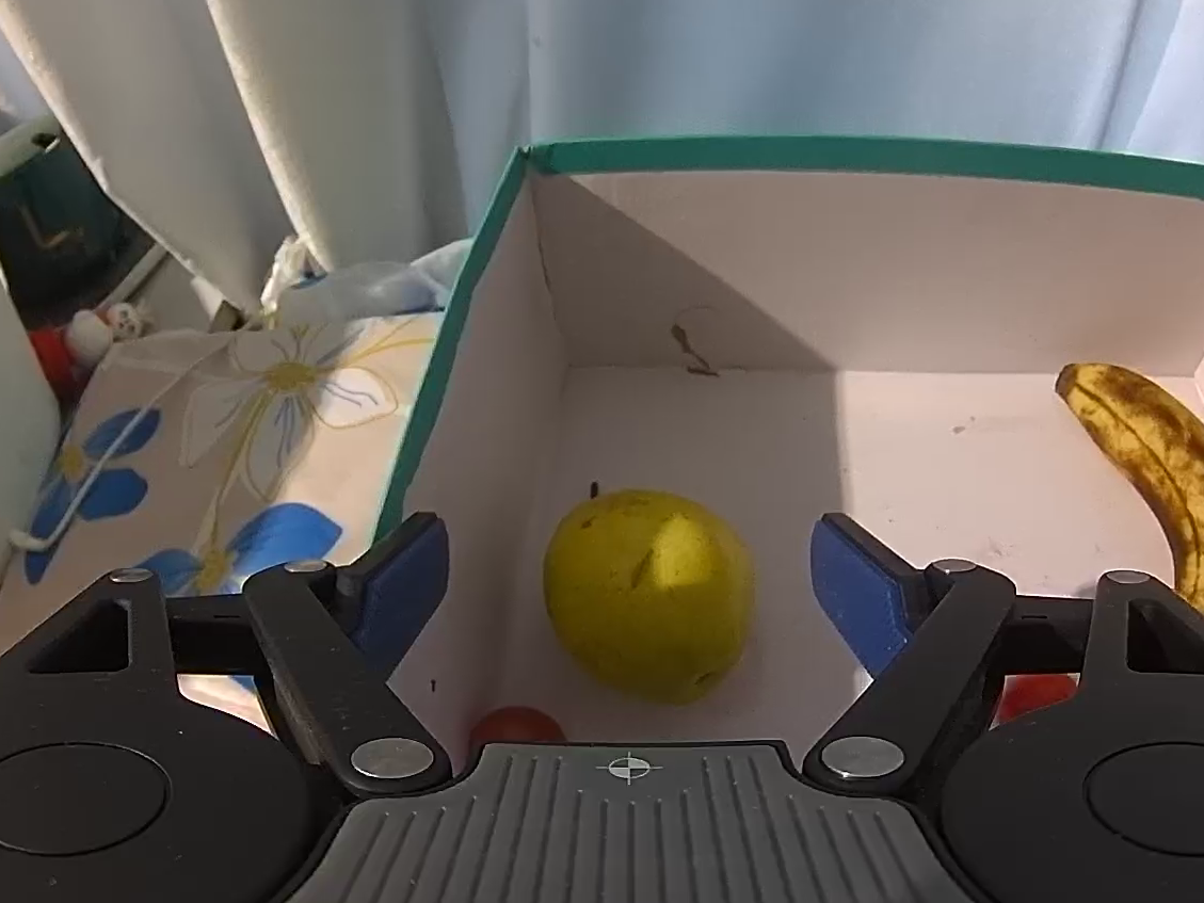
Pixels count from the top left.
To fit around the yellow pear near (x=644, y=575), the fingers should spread six centimetres.
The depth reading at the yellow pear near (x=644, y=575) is twenty centimetres.
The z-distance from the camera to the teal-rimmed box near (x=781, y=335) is thirty centimetres.
